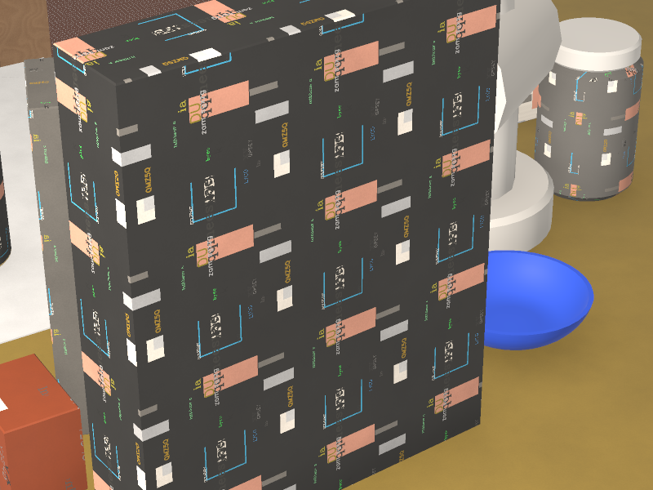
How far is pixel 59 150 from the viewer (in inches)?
35.25

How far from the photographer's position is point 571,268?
3.597 ft

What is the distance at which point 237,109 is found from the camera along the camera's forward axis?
785 mm

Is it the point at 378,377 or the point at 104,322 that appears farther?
the point at 378,377

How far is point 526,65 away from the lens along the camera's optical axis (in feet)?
3.65

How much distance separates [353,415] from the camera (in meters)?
0.92

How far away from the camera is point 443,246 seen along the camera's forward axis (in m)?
0.91

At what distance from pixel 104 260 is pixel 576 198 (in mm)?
516

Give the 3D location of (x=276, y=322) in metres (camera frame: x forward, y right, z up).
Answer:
(0.857, -0.026, -0.040)

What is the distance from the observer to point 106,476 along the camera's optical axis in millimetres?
888

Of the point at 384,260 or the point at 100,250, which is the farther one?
the point at 384,260

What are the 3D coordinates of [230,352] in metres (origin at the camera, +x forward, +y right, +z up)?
(0.846, -0.048, -0.054)

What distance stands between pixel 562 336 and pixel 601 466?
110 millimetres

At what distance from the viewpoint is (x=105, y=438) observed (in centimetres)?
87.3

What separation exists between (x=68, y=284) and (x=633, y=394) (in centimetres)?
34.8

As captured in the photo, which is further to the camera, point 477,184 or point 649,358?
point 649,358

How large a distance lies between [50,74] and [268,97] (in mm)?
177
